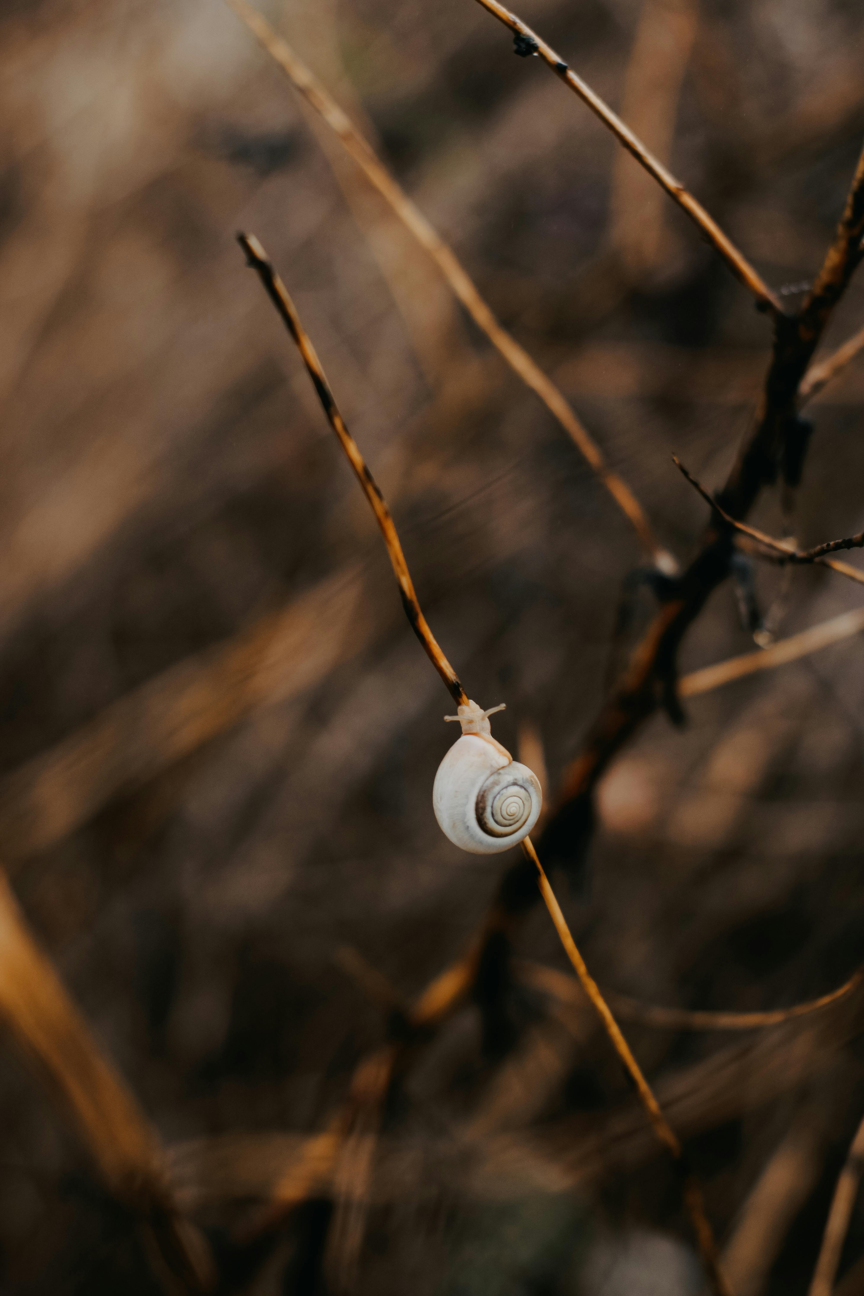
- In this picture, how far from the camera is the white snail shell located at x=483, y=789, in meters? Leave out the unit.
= 0.113
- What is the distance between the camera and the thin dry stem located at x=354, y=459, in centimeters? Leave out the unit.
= 8.9
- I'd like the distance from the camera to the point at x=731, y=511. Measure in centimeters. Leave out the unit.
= 11.4
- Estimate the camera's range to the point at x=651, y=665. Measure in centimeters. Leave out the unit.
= 13.0
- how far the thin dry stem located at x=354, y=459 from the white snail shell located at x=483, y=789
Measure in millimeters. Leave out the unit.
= 48
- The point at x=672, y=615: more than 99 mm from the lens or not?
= yes
